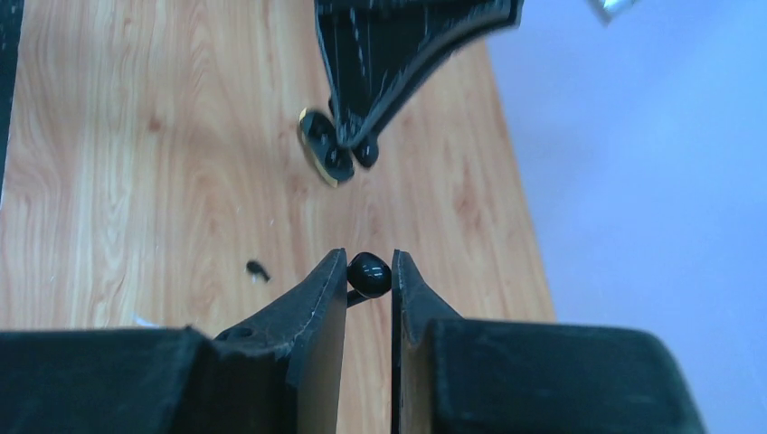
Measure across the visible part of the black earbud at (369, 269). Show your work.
Physical size ≈ 1.6 cm
Edges: (369, 253), (369, 298)
Size in pixels = 298 - 253 = 45 px
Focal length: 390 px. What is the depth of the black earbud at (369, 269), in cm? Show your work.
Depth = focal length * physical size / size in pixels = 390 * 1.6 / 45 = 13.9 cm
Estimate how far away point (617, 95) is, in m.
0.578
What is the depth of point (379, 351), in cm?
47.2
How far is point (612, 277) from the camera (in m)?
0.579
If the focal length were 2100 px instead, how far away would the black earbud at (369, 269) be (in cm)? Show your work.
Depth = focal length * physical size / size in pixels = 2100 * 1.6 / 45 = 74.7 cm
